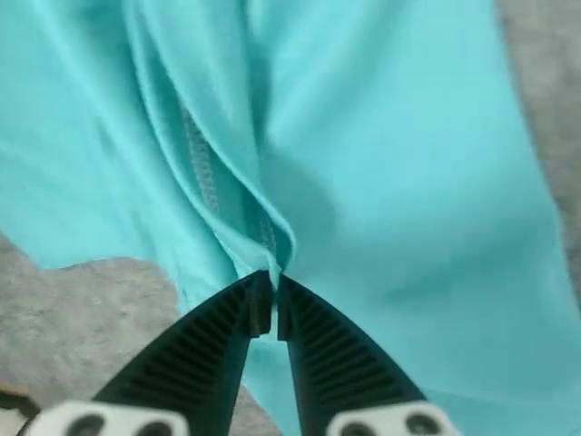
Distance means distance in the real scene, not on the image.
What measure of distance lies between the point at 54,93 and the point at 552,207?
176mm

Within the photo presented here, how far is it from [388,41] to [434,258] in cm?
7.9

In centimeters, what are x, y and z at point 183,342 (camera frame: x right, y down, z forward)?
(-2.7, 2.9, 9.6)

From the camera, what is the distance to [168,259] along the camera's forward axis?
16.1cm

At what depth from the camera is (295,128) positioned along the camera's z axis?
13.4 cm

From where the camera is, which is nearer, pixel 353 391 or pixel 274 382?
pixel 353 391

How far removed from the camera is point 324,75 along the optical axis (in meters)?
0.126

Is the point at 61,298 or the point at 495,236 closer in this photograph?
the point at 495,236

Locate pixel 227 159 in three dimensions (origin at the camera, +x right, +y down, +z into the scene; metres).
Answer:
(-0.023, -0.019, 0.134)

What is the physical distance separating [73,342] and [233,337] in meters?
0.137

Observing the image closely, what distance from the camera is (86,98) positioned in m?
0.132

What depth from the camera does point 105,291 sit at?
0.596 ft

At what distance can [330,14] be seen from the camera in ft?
0.396

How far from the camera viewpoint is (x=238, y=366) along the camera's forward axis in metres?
0.104

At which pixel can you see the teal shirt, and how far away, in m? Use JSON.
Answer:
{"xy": [399, 163], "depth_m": 0.145}

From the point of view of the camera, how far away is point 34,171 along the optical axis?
0.501ft

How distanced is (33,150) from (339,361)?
0.129m

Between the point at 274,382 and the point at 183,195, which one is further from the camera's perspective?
the point at 274,382
